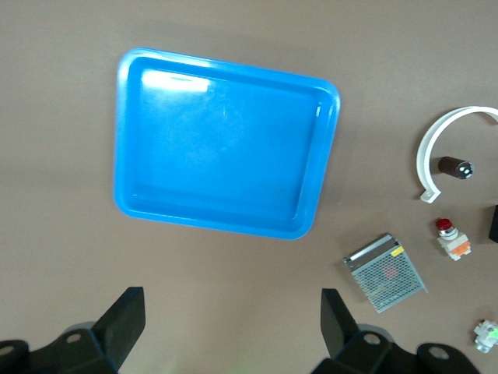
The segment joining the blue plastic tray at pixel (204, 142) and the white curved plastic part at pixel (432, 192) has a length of 396 mm.
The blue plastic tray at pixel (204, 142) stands 35 mm high.
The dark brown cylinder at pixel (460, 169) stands 47 mm high.
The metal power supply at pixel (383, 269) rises 34 mm from the tabletop.
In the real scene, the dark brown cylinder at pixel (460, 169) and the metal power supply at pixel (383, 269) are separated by 209 mm, point to point.
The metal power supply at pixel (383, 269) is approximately 100 mm in width.
